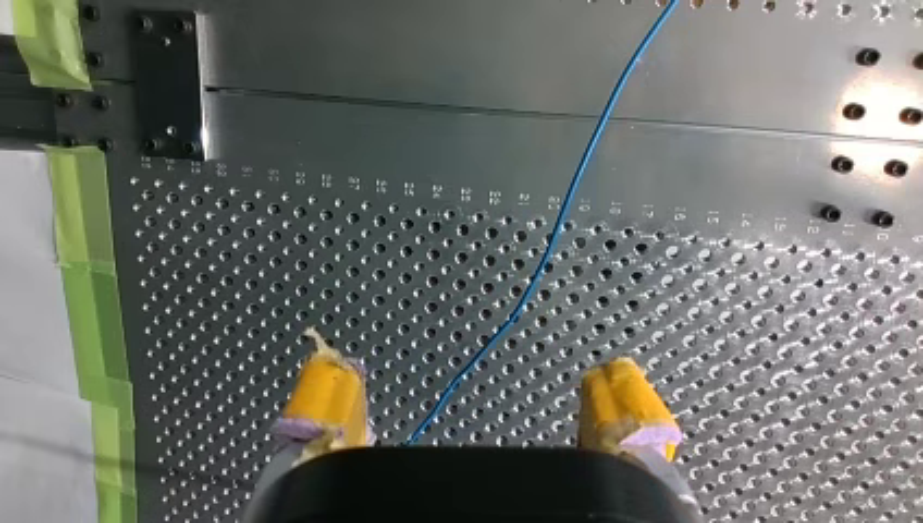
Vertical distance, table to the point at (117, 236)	0.00 meters
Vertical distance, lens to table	0.43 meters
